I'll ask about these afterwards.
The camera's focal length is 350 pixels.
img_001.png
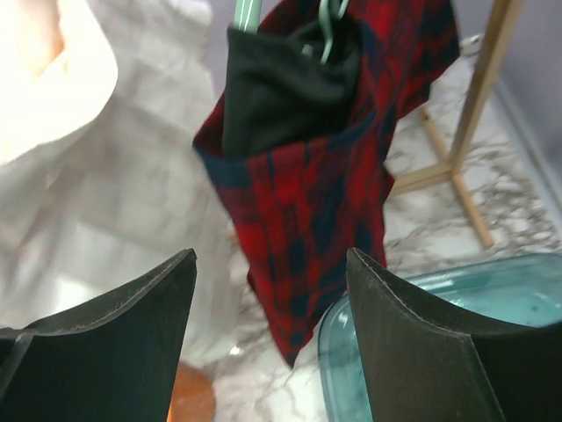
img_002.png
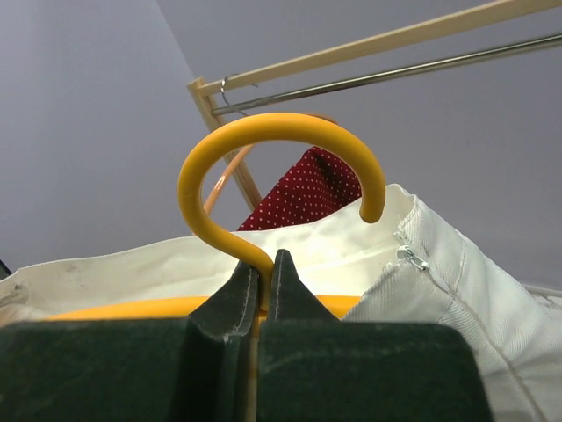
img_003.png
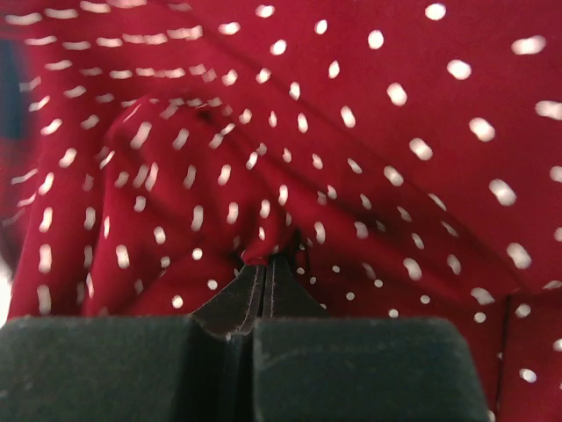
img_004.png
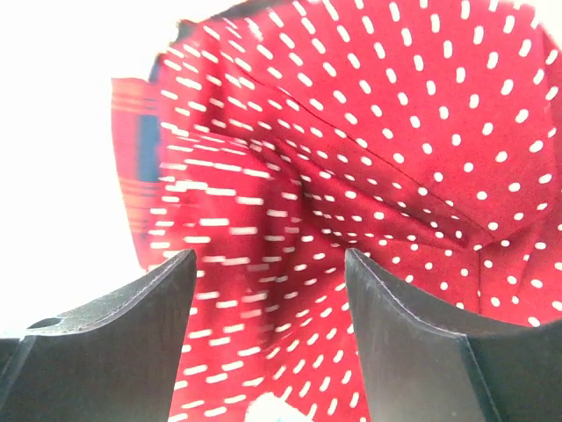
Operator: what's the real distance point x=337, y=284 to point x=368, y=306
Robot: 101 millimetres.
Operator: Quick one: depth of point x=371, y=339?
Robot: 105 millimetres.
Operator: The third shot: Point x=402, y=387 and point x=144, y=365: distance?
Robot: 24 millimetres.
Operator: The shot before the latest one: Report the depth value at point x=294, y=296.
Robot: 94 millimetres.
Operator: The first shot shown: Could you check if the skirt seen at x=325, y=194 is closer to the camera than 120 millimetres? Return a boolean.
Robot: False
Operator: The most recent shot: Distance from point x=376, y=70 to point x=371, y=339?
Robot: 145 millimetres.
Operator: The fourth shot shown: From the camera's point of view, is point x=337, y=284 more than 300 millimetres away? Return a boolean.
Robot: False
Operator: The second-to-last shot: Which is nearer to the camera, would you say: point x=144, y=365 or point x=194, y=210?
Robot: Point x=144, y=365.
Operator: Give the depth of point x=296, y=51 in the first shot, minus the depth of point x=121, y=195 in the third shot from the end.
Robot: -649 millimetres.
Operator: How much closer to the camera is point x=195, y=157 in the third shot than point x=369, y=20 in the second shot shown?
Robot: 443 millimetres.
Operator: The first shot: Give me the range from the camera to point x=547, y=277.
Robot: 482 millimetres.
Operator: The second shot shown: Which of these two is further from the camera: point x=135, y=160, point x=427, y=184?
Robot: Point x=135, y=160.
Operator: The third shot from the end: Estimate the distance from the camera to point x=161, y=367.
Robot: 32 millimetres.
